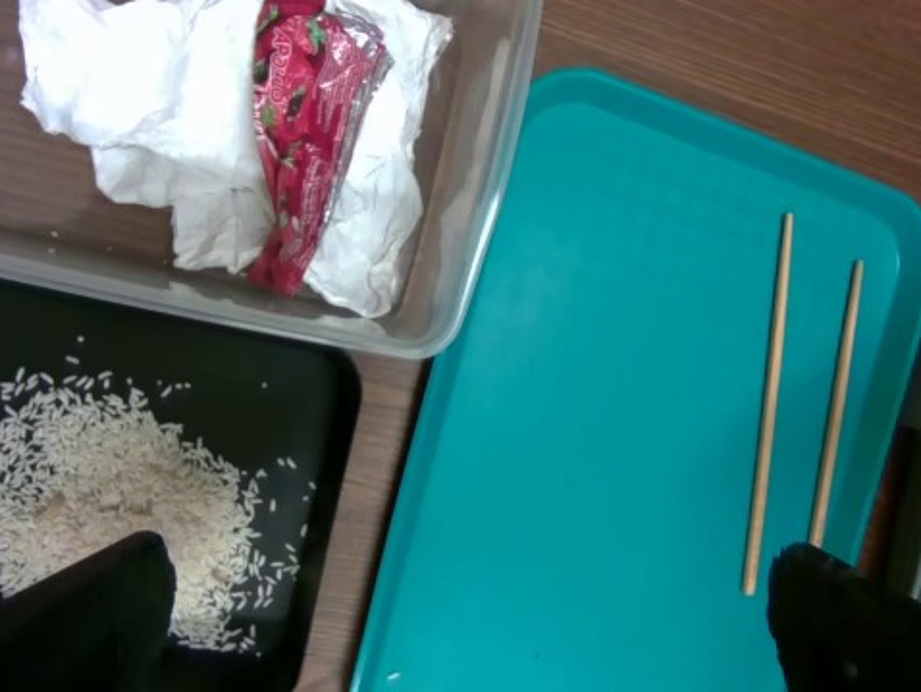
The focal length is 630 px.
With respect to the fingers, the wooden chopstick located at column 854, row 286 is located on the right.
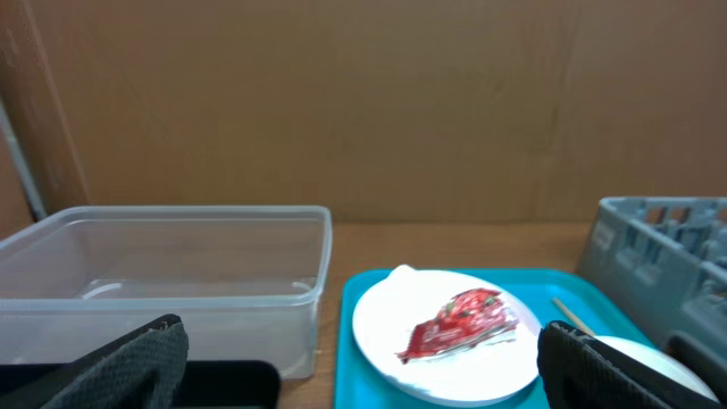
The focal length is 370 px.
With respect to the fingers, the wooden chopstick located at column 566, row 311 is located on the right.
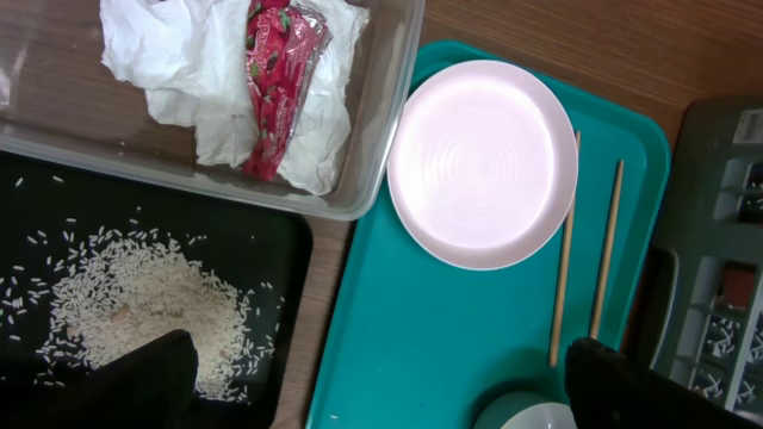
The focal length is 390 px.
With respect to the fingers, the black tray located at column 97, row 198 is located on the left.
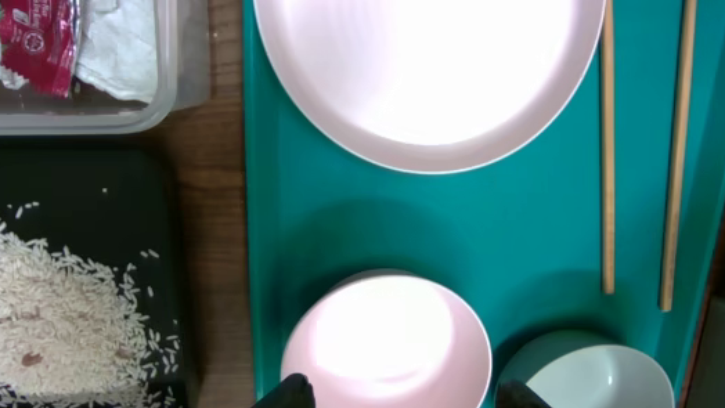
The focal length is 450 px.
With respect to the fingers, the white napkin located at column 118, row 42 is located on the left.
